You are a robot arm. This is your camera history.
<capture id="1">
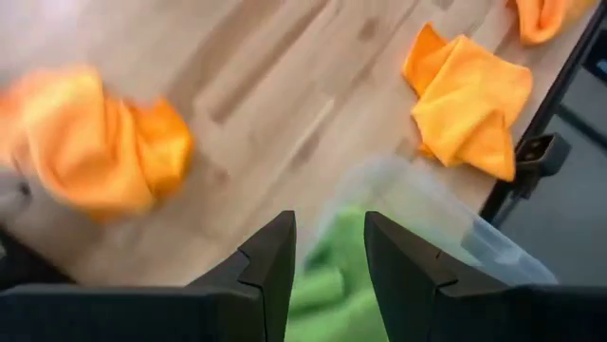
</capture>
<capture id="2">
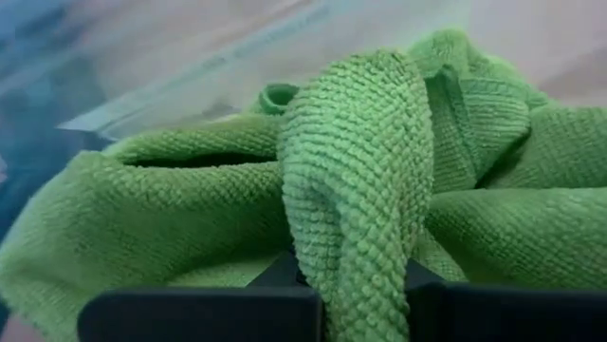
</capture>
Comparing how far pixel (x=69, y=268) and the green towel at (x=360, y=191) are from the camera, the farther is pixel (x=69, y=268).
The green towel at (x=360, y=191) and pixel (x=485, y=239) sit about 4.8 cm from each other.
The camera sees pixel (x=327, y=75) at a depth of 7.6 cm.
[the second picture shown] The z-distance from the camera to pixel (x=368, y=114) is 6.9 cm.
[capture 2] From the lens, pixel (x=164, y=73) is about 21.0 cm away.
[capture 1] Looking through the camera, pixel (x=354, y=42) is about 40.0 cm away.
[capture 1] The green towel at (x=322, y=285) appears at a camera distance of 32.4 cm.
